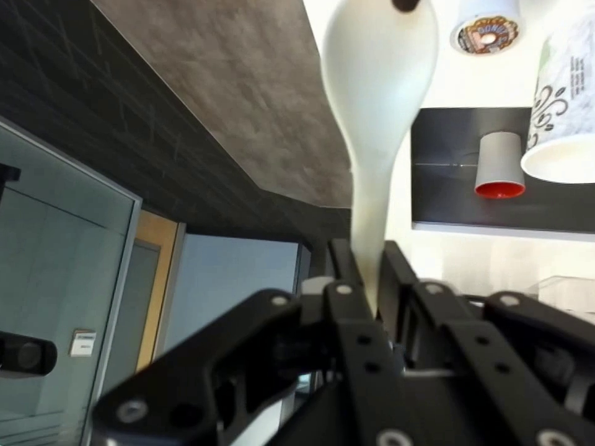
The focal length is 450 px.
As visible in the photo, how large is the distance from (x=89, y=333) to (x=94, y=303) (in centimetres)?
29.0

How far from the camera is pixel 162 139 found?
120.82 inches

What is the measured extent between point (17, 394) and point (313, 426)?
455.3cm

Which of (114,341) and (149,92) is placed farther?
(114,341)

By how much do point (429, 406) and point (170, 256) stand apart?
5.372 metres

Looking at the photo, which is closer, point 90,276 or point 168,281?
point 90,276

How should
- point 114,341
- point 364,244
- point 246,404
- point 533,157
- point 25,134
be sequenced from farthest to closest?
point 114,341 > point 25,134 > point 533,157 > point 364,244 > point 246,404

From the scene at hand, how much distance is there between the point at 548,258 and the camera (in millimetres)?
1032

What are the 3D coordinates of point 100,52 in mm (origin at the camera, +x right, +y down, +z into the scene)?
(-951, -819, 2159)

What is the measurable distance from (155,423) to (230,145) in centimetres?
303.7

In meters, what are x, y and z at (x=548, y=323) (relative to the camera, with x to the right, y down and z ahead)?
(0.061, 0.024, 0.113)

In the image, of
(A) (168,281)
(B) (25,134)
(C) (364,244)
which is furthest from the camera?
(A) (168,281)

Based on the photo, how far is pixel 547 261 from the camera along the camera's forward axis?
1055 millimetres

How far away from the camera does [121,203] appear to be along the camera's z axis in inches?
173.24

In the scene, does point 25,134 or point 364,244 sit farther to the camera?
point 25,134

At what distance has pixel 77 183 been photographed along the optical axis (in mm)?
3916

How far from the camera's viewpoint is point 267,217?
4448mm

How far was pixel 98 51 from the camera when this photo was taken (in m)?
2.161

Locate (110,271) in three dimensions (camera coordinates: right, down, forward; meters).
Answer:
(-1.833, 0.476, 4.375)

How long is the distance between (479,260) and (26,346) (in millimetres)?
1044

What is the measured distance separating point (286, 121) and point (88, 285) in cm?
273.1

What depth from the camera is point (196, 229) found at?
5.334 m

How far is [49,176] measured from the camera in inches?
143.84
